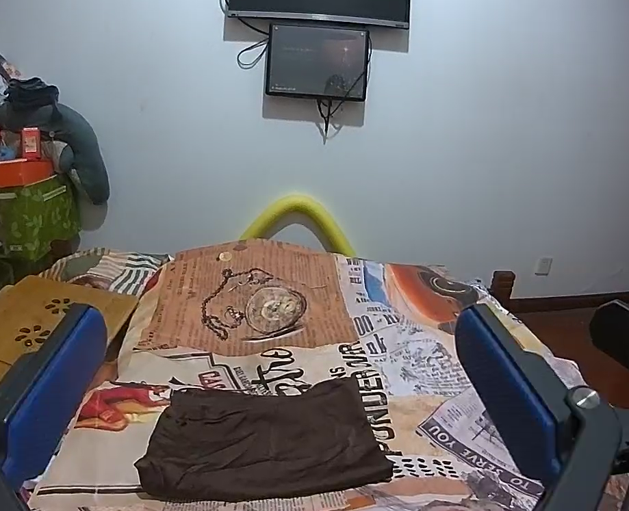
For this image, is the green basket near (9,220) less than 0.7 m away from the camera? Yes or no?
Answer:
No.
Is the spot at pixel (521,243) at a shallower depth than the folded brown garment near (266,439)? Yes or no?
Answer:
No.
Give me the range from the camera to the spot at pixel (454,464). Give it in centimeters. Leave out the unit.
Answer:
45.6
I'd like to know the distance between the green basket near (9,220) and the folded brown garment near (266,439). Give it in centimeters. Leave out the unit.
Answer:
139.9
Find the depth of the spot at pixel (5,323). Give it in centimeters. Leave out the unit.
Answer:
71.8
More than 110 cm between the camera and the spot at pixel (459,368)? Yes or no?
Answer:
No.
